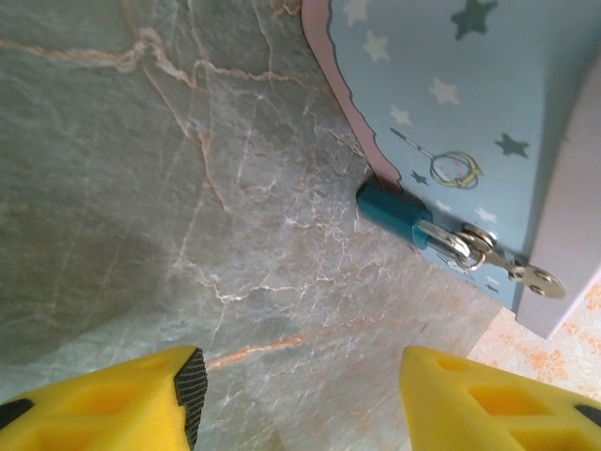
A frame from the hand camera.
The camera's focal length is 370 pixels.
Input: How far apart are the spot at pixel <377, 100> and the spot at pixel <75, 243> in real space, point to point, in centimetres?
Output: 7.6
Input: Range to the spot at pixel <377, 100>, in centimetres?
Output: 9.0
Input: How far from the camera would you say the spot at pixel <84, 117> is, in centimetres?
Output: 6.7
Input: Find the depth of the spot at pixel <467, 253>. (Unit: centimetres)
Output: 12.0
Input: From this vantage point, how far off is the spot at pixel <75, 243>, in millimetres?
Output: 76
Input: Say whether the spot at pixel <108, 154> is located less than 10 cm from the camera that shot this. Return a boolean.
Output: True
